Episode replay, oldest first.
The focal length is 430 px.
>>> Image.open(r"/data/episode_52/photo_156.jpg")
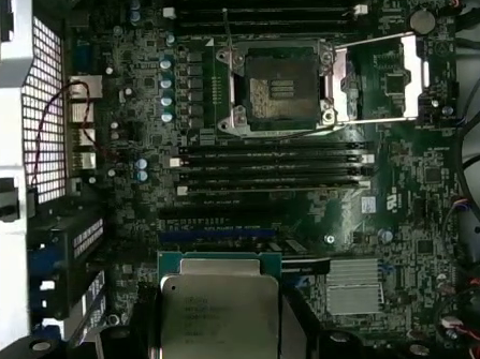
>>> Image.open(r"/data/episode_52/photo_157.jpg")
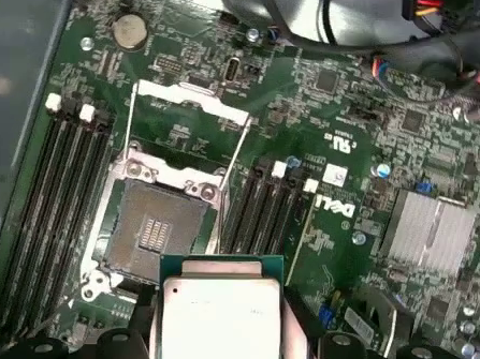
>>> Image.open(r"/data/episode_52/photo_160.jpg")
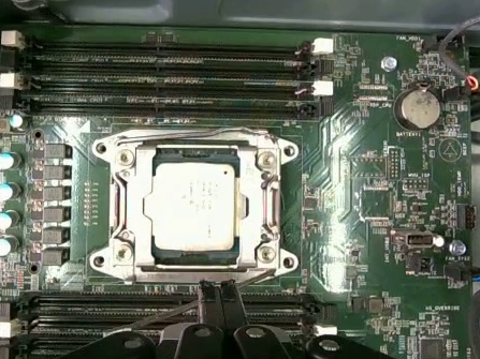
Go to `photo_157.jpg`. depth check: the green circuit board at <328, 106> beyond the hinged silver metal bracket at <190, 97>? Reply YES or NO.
YES
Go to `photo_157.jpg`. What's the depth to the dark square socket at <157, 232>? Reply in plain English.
The distance from the camera to the dark square socket at <157, 232> is 25.8 centimetres.
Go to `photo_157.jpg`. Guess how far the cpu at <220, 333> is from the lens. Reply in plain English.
From the lens, the cpu at <220, 333> is about 15.0 centimetres away.
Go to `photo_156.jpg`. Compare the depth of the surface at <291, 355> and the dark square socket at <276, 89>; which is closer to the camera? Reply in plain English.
Of the dark square socket at <276, 89> and the surface at <291, 355>, the one nearer the lens is the surface at <291, 355>.
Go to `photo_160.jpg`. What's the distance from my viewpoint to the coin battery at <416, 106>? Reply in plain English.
The distance between the lens and the coin battery at <416, 106> is 22.5 centimetres.
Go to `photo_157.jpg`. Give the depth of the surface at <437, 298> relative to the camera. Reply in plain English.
Measured from the camera, the surface at <437, 298> is 28.1 centimetres away.
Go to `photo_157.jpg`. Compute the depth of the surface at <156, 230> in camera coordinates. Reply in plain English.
The surface at <156, 230> is at a depth of 25.7 centimetres.
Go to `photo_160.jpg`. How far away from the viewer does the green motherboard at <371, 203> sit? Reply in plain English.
The distance from the camera to the green motherboard at <371, 203> is 22.8 centimetres.
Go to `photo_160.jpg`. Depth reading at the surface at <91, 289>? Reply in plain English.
The surface at <91, 289> sits 20.9 centimetres from the camera.
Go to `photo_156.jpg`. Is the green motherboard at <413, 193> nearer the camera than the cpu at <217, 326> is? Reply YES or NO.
NO
